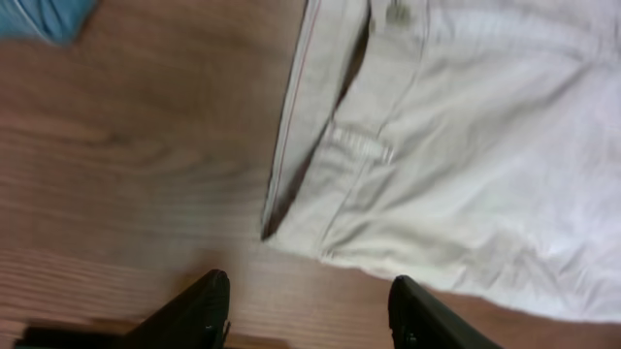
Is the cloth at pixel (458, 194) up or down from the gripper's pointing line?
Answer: down
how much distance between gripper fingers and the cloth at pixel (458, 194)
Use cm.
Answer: 20.3 centimeters
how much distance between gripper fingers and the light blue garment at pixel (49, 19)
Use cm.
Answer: 21.1 centimeters
